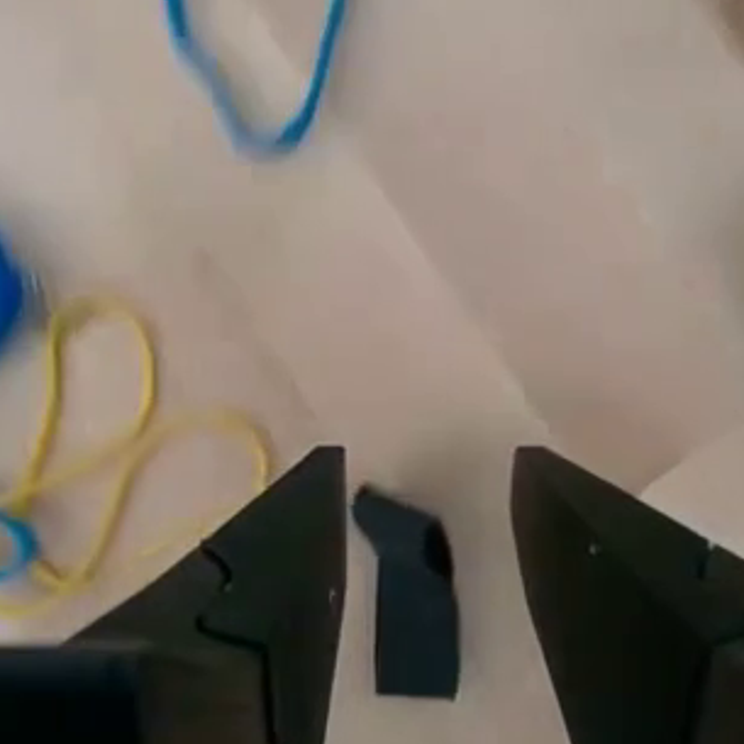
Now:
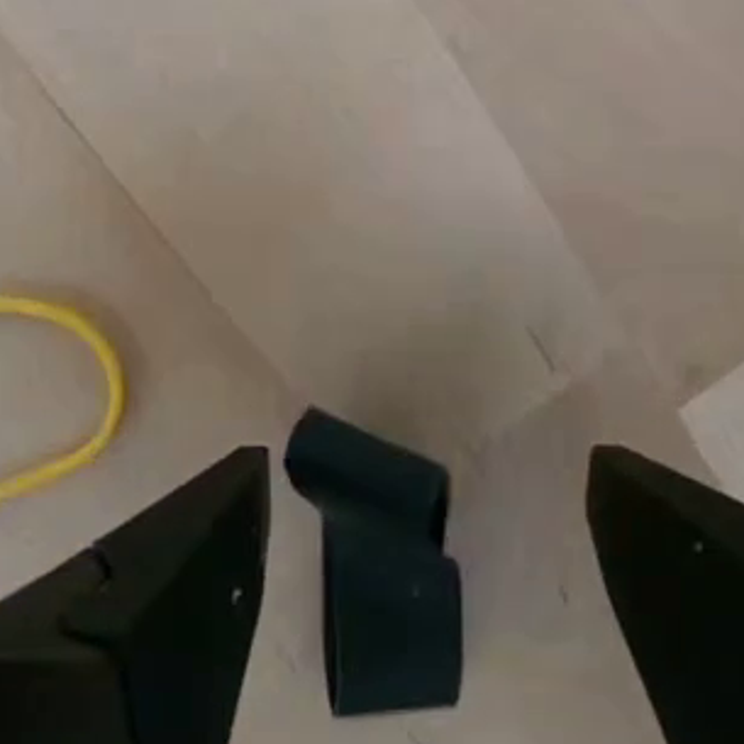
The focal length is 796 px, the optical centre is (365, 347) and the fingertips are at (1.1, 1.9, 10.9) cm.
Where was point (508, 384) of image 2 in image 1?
[488, 479]
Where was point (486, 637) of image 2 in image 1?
[479, 656]
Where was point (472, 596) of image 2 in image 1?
[468, 622]
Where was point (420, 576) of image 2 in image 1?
[432, 599]
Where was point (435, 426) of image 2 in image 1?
[442, 503]
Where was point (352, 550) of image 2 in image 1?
[392, 581]
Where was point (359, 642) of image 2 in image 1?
[392, 635]
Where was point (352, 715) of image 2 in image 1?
[387, 695]
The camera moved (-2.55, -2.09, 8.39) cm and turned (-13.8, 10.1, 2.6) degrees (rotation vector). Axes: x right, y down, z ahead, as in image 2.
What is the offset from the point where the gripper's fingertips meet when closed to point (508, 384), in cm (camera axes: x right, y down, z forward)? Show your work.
Same point in image 1: (488, 479)
Lens distortion: small
Without the rotation = (488, 479) rotated by (13.8, -10.1, -2.6) degrees = (347, 283)
Disparity in x = 347 - 508 = -161 px
Pixels from centre = 347 - 365 = -18 px
Depth = (focal length * move right - pixels from centre * move ahead) / disparity = (796 * (-2.55) - (-18) * 8.39) / (-161) = (-2029.8 - (-151.02)) / (-161) = -1878.78 / (-161) = 11.7 cm
Right of the camera = (x - centre x) * depth / focal length = (508 - 365) * 11.7 / 796 = 2.1 cm
Down from the camera = (y - centre y) * depth / focal length = (384 - 347) * 11.7 / 796 = 0.5 cm
From the fingertips = (right, down, depth) - fingertips = (2.1, 0.5, 11.7) - (1.1, 1.9, 10.9) = (1.0, -1.4, 0.8) cm
Between the fingers? maybe
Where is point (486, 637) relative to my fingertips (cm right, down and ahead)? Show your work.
Same point in image 1: (479, 656)
Lens distortion: small
Without the rotation = (479, 656) rotated by (13.8, -10.1, -2.6) degrees = (343, 446)
Disparity in y = 446 - 637 = -191 px
Pixels from centre = 446 - 347 = 99 px
Depth = (focal length * move down - pixels from centre * move ahead) / disparity = (796 * (-2.09) - 99 * 8.39) / (-191) = (-1663.64 - 830.61) / (-191) = -2494.25 / (-191) = 13.1 cm
Right of the camera = (x - centre x) * depth / focal length = (486 - 365) * 13.1 / 796 = 2.0 cm
Down from the camera = (y - centre y) * depth / focal length = (637 - 347) * 13.1 / 796 = 4.8 cm
From the fingertips = (right, down, depth) - fingertips = (2.0, 4.8, 13.1) - (1.1, 1.9, 10.9) = (0.9, 2.9, 2.2) cm
Between the fingers? no
